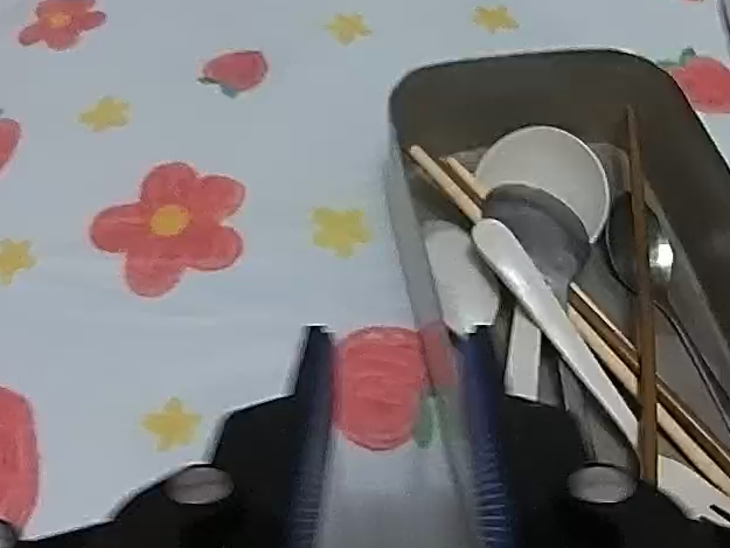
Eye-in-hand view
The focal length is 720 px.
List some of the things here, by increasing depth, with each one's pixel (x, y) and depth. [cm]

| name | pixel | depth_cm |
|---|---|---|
| white spoon | [495, 243] | 25.1 |
| white spoon | [467, 292] | 25.7 |

